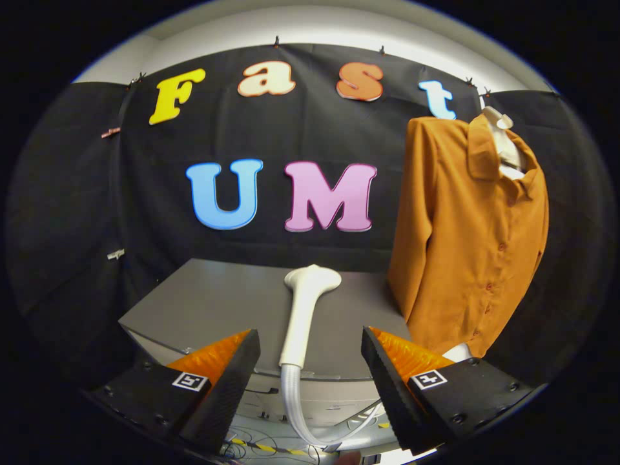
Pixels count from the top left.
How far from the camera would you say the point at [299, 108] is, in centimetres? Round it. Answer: 70cm
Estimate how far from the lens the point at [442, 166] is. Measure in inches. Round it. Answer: 11in
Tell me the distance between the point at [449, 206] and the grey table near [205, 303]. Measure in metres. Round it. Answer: 0.49m
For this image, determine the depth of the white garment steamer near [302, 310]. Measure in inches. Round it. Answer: 13in
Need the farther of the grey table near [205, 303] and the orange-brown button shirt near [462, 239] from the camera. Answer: The grey table
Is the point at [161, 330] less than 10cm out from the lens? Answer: No
